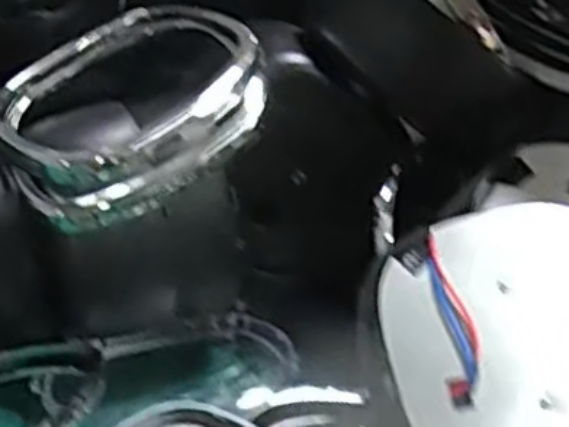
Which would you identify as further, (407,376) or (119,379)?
(119,379)

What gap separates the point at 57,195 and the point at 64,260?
0.037 meters

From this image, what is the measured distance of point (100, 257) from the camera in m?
0.501

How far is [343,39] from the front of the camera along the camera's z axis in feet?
1.799

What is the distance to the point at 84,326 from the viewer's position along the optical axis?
51.5cm

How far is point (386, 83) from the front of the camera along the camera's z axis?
555 mm

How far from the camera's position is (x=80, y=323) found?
51.3 cm

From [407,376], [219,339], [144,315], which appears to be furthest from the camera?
[219,339]

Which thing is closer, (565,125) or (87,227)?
(87,227)

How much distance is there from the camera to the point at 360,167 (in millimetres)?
567

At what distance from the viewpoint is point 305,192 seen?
1.865 ft

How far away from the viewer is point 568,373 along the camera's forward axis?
403mm

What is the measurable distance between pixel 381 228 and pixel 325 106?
8.6cm

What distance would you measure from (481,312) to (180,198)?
17.6 cm

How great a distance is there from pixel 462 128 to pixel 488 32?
6.7 centimetres

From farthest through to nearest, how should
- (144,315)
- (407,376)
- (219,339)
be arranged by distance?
(219,339) → (144,315) → (407,376)

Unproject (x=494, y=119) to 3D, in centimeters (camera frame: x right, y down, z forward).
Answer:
(12.3, -5.5, 54.6)

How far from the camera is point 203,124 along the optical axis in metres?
0.500

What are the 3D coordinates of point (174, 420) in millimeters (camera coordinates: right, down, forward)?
(-54, 102, 461)

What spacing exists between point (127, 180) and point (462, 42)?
0.695 feet

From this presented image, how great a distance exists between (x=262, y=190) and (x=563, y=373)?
0.732 feet

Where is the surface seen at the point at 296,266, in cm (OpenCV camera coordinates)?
(0.7, 3.3, 57.7)
